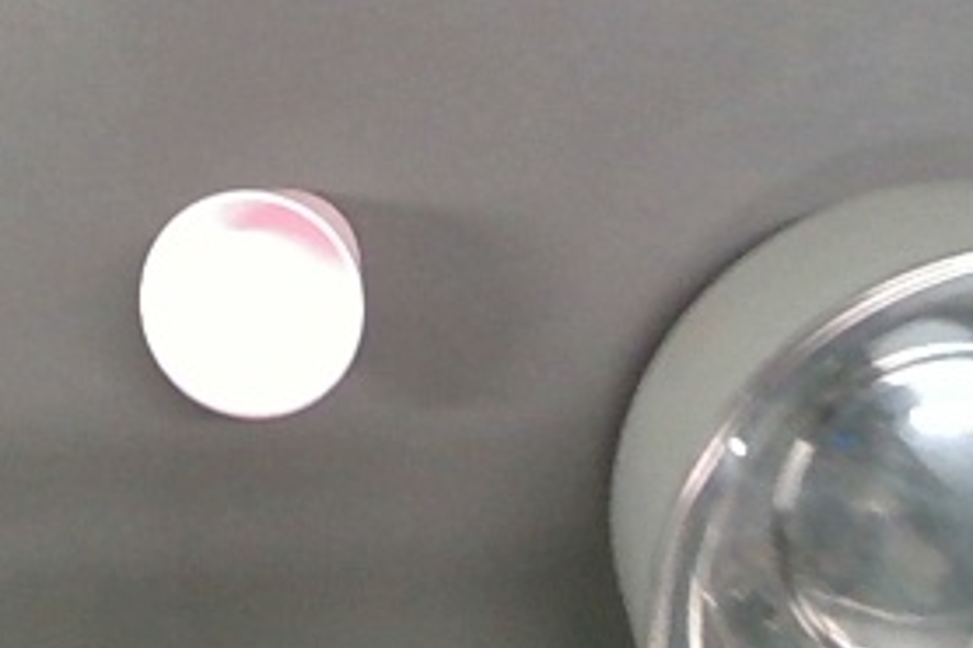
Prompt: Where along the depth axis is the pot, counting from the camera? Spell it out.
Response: forty-one centimetres

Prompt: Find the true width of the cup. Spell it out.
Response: eight centimetres

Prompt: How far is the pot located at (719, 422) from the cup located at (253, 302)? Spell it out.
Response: sixteen centimetres

